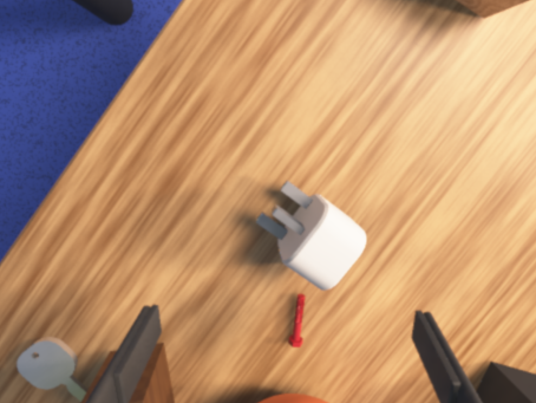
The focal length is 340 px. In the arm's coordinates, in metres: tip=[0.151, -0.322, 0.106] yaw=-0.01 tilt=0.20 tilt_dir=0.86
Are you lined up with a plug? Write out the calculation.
Plug: at (315, 239)
Where the gripper would land: (270, 242)
Gap right in the picture ≈ 0.018 m
Gap up in the picture ≈ 0.017 m
Picture right, in the arm's axes = (cos(yaw), sin(yaw)) = (cos(-0.01), sin(-0.01)) = (1.000, -0.010)
Picture up, in the arm's axes = (-sin(yaw), cos(yaw)) = (0.010, 1.000)
Move = gap right × picture right + gap up × picture up = 0.018 × (1.000, -0.010) + 0.017 × (0.010, 1.000) = (0.018, 0.017) m
Goal = tip + move = (0.151, -0.322) + (0.018, 0.017) = (0.169, -0.305) m
Distance to move = √(0.018² + 0.017²) = 0.025 m
Lined up (within 0.02 m)? 0.025 ≥ 0.02, so no
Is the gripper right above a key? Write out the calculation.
Key: at (51, 365)
Where the gripper would land: (270, 242)
Gap right in the picture ≈ -0.126 m
Gap up in the picture ≈ -0.070 m
Picture right, in the arm's axes = (cos(yaw), sin(yaw)) = (cos(-0.01), sin(-0.01)) = (1.000, -0.010)
Picture up, in the arm's axes = (-sin(yaw), cos(yaw)) = (0.010, 1.000)
Move = gap right × picture right + gap up × picture up = -0.126 × (1.000, -0.010) + (-0.070) × (0.010, 1.000) = (-0.127, -0.069) m
Goal = tip + move = (0.151, -0.322) + (-0.127, -0.069) = (0.024, -0.391) m
Distance to move = √((-0.127)² + (-0.069)²) = 0.145 m
Lined up (within 0.02 m)? 0.145 ≥ 0.02, so no
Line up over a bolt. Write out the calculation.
Bolt: at (298, 323)
Where the gripper would land: (270, 242)
Gap right in the picture ≈ 0.016 m
Gap up in the picture ≈ -0.050 m
Picture right, in the arm's axes = (cos(yaw), sin(yaw)) = (cos(-0.01), sin(-0.01)) = (1.000, -0.010)
Picture up, in the arm's axes = (-sin(yaw), cos(yaw)) = (0.010, 1.000)
Move = gap right × picture right + gap up × picture up = 0.016 × (1.000, -0.010) + (-0.050) × (0.010, 1.000) = (0.015, -0.050) m
Goal = tip + move = (0.151, -0.322) + (0.015, -0.050) = (0.166, -0.372) m
Distance to move = √(0.015² + (-0.050)²) = 0.052 m
Lined up to begin with (within 0.02 m)? 0.052 ≥ 0.02, so no
